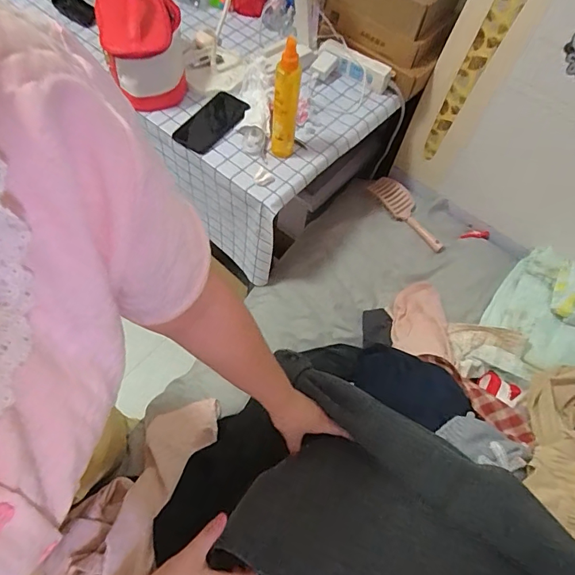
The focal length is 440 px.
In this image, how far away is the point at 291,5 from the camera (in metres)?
0.947

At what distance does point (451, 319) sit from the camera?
3.142 ft

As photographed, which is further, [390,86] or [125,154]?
[390,86]

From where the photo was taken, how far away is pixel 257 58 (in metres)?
0.918

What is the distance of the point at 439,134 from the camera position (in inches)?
39.31

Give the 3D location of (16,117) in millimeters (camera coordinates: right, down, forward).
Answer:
(-117, -74, 192)

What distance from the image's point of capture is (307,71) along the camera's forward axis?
930 millimetres

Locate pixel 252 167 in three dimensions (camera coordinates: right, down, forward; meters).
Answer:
(-0.065, -0.221, 0.817)

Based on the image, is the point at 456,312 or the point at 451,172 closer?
the point at 456,312

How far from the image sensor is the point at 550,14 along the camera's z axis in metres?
0.744

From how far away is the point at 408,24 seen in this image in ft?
2.831

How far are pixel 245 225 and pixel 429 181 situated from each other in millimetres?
511

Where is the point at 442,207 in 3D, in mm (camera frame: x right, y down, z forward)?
(377, -195, 1083)

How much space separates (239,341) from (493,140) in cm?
80.1

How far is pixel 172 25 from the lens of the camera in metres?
0.820

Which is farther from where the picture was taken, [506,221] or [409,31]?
[506,221]

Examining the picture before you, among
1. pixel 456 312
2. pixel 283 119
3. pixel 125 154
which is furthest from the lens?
pixel 456 312

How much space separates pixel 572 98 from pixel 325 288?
0.589 metres

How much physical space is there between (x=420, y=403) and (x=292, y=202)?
664 millimetres

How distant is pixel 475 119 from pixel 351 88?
0.271m

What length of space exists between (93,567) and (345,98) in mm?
939

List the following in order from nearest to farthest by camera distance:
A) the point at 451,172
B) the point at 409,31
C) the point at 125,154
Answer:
the point at 125,154 < the point at 409,31 < the point at 451,172

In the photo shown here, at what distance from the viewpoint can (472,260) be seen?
1.018 meters
